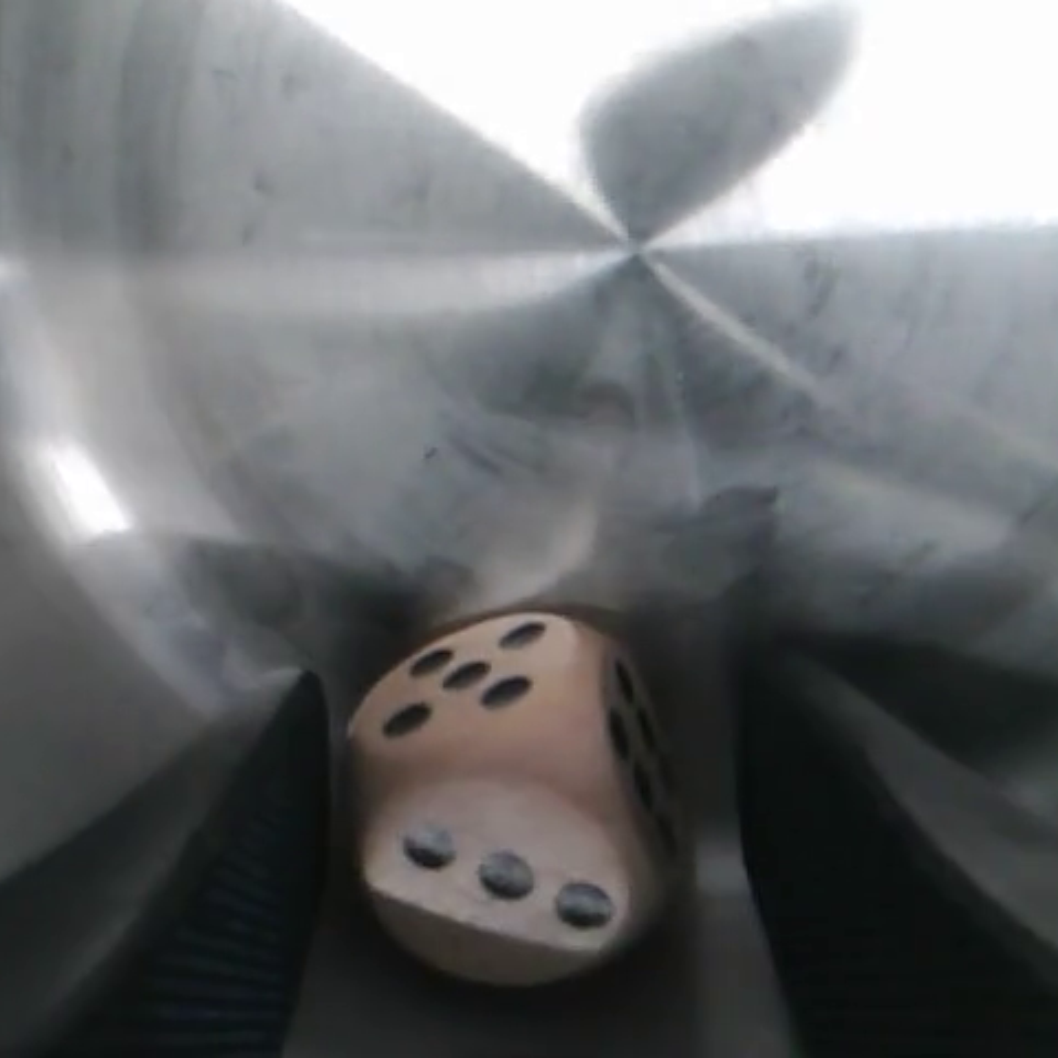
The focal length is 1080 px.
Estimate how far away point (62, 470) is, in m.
0.13
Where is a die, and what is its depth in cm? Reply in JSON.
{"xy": [519, 814], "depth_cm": 10.2}
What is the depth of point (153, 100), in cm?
11.5
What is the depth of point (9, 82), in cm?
11.4
